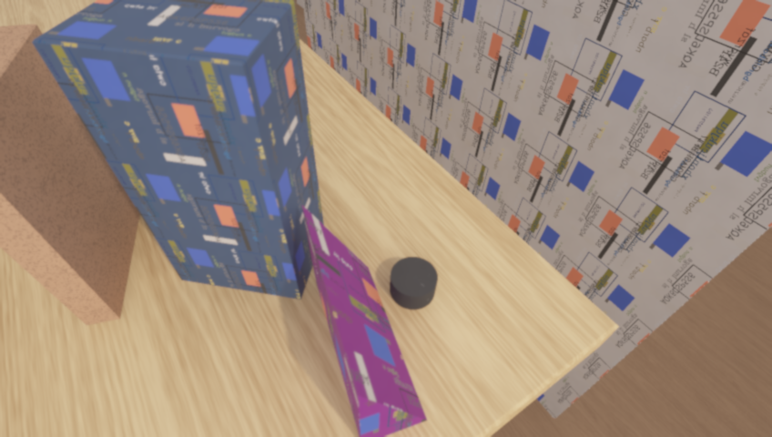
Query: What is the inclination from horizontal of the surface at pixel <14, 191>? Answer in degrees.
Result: approx. 90 deg
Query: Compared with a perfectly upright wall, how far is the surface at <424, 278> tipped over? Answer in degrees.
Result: approx. 90 deg
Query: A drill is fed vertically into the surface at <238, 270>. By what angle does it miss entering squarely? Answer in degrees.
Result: approx. 90 deg
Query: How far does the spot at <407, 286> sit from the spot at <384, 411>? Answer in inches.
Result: approx. 3.2 inches
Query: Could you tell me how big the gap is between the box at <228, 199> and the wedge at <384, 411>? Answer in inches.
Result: approx. 0.2 inches
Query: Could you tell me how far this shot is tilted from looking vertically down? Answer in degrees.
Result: approx. 42 deg
